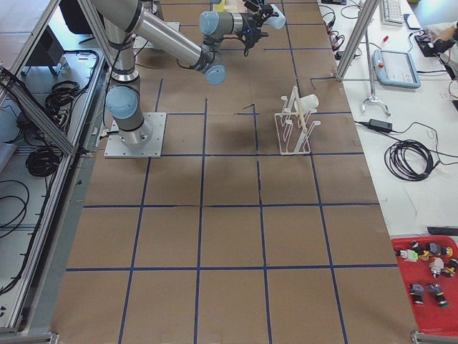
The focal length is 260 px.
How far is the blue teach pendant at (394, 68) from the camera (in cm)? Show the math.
Actual span ≈ 24.7 cm
Edges: (372, 66), (417, 71)
Span in the image = √((417 − 372)² + (71 − 66)²) = 45 px
Depth = focal length × actual span ÷ span in the image = 260 × 24.7 ÷ 45 = 142.7 cm
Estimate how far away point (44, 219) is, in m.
1.716
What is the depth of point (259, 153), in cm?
118.3
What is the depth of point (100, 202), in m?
1.067
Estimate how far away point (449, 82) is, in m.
1.487
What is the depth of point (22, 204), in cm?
177.4
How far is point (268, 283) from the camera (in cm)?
91.5
